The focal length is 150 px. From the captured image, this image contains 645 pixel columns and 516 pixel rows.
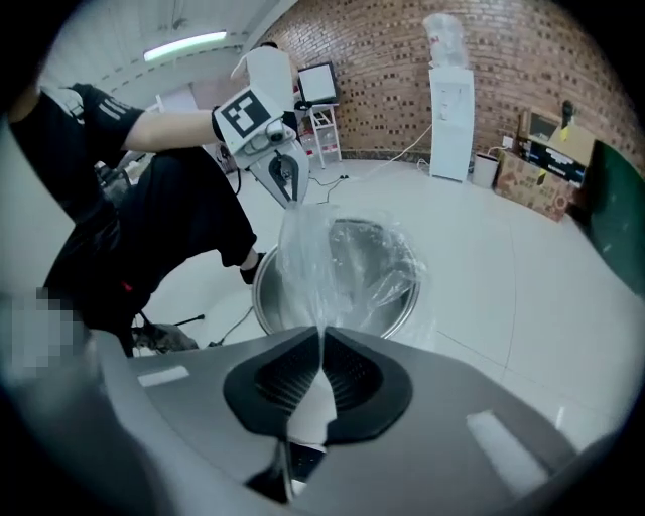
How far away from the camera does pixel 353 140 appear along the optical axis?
1663mm

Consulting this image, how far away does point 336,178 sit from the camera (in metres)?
1.352

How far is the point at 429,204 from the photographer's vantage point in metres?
0.763

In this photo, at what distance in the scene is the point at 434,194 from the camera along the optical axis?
0.829 meters

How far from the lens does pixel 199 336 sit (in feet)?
1.622

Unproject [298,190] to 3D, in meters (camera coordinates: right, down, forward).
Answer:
(-0.041, -0.106, 0.245)

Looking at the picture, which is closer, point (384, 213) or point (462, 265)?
point (462, 265)

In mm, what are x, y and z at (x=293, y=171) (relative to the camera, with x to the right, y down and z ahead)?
(-51, -142, 243)

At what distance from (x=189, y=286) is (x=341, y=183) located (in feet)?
4.392

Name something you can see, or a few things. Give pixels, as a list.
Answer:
- basket [263,299]

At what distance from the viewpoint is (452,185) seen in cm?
86.7

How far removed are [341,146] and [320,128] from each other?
40.8cm

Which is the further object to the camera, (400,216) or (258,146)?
(400,216)

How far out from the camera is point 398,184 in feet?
3.312

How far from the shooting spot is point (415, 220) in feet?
2.259

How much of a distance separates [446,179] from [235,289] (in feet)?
5.311

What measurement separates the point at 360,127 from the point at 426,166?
914 mm

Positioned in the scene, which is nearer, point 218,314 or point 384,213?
point 218,314
